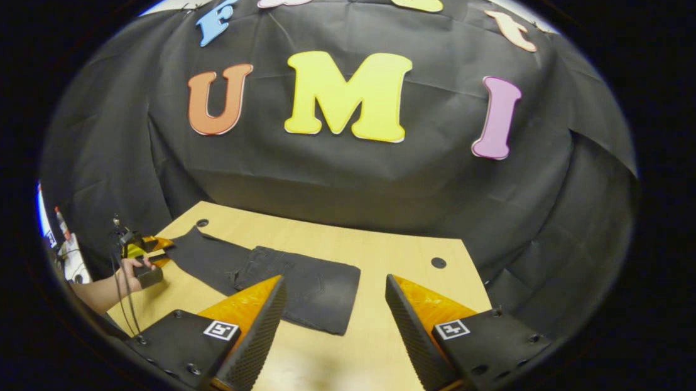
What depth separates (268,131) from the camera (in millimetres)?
571

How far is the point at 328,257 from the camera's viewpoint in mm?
562

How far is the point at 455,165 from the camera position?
56.5 cm

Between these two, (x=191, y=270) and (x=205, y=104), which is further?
(x=205, y=104)

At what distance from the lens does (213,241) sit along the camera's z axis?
525 millimetres

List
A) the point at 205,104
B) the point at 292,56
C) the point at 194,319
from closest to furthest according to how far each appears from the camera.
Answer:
the point at 194,319 < the point at 292,56 < the point at 205,104

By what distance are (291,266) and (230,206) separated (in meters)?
0.445

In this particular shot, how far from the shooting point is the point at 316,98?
20.41 inches

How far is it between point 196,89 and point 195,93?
0.021 metres

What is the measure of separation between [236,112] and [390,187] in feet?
1.927

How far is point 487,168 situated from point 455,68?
38.6 centimetres

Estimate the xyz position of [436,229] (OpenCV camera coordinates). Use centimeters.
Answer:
(33.7, 14.4, 69.9)

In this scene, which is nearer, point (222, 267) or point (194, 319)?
point (194, 319)

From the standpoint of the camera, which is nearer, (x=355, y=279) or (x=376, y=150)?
(x=355, y=279)

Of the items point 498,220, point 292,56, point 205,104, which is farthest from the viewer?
point 498,220

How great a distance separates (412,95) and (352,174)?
13.05 inches

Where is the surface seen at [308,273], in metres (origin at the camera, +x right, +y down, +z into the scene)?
(-0.103, 0.236, 0.484)

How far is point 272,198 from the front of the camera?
2.243 feet

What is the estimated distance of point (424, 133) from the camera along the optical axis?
0.535 metres

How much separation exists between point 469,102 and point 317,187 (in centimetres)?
58.7

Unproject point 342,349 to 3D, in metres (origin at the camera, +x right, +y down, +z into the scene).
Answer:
(-0.004, 0.355, 0.292)

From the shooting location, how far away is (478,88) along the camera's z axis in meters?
0.439

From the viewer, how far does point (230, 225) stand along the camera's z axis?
2.071 feet
